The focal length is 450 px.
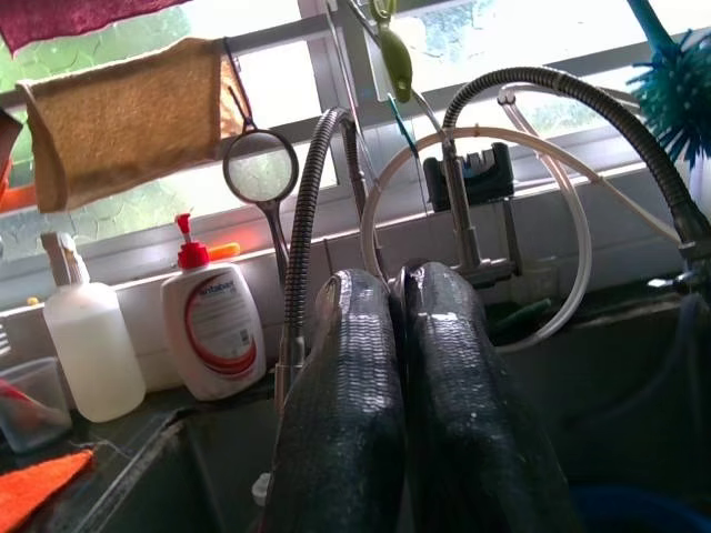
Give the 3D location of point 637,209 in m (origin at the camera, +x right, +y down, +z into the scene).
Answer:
(0.258, -0.050, 0.404)

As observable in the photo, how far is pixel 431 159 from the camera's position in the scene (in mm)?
456

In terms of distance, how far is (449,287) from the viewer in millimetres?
81

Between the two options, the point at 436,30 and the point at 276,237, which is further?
the point at 436,30

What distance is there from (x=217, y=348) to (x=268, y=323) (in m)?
0.07

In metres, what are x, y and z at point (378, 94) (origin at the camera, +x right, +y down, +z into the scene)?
(0.020, -0.177, 0.462)

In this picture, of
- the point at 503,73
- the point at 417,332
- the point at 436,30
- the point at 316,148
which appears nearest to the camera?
the point at 417,332

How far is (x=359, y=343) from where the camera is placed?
0.219ft

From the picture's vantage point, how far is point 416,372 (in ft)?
0.22

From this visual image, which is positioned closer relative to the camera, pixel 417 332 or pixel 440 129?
pixel 417 332

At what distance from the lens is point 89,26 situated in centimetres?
44.7

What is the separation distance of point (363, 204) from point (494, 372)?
0.38m

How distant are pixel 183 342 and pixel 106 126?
0.799ft

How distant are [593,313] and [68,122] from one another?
576 millimetres

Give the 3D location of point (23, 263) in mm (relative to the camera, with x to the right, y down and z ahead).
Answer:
(-418, 1, 539)

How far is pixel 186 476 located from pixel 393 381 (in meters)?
0.42

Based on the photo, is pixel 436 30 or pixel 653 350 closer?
pixel 653 350

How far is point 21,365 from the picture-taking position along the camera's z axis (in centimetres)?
44.1

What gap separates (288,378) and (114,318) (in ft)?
0.90

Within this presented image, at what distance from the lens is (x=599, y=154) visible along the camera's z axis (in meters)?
0.51

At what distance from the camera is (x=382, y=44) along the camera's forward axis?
40.5 cm

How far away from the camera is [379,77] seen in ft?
1.50

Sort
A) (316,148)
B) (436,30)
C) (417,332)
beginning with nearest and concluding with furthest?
(417,332) < (316,148) < (436,30)
